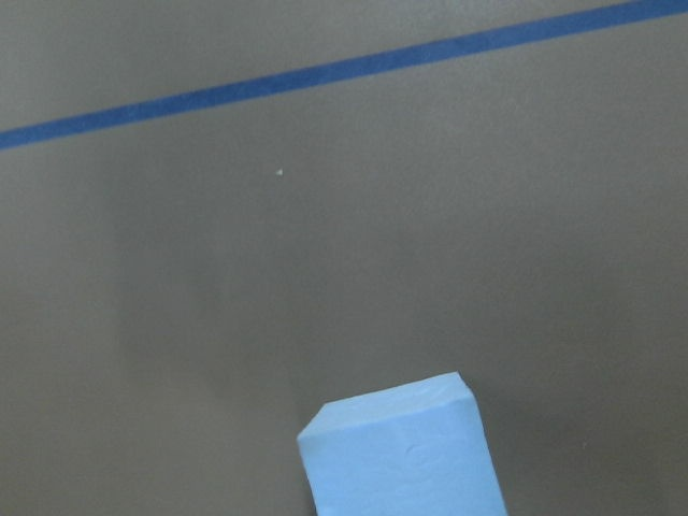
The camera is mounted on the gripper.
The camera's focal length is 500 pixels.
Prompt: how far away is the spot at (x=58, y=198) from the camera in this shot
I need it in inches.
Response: 9.7 in.

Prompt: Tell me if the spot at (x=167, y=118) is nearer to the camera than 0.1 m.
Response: No.

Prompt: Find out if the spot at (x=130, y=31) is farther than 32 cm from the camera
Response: No.

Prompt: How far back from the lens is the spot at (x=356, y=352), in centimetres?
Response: 22.4 cm.

